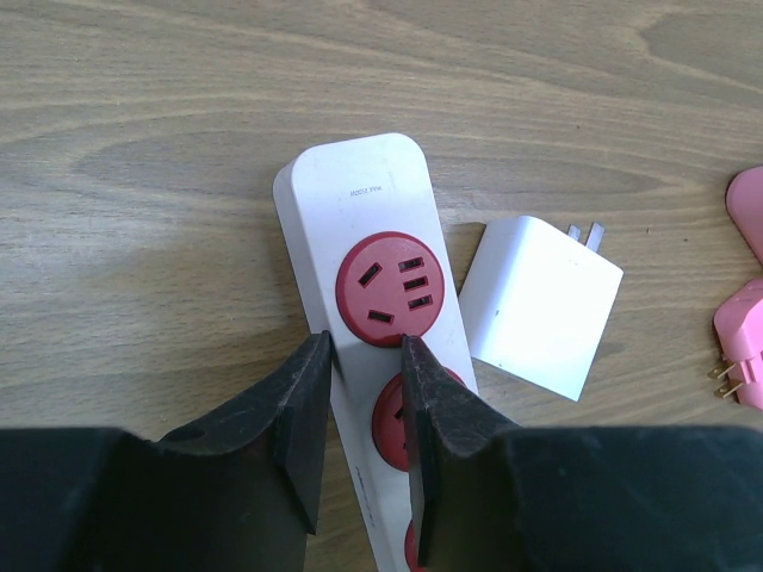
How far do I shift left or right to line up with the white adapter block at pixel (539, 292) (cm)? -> right 6.2
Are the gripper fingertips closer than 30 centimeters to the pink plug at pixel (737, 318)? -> Yep.
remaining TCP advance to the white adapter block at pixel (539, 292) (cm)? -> 2.5
